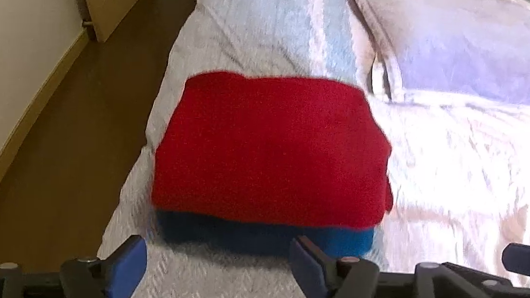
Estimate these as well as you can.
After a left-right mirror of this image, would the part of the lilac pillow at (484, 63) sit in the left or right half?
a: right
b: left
b: left
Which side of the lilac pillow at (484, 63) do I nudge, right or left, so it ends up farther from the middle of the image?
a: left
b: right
a: left
